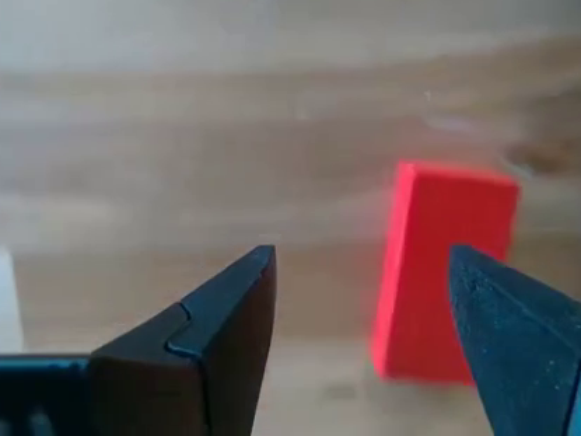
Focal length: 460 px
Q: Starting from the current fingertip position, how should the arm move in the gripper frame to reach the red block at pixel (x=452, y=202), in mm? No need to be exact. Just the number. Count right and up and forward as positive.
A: +25, +7, +20
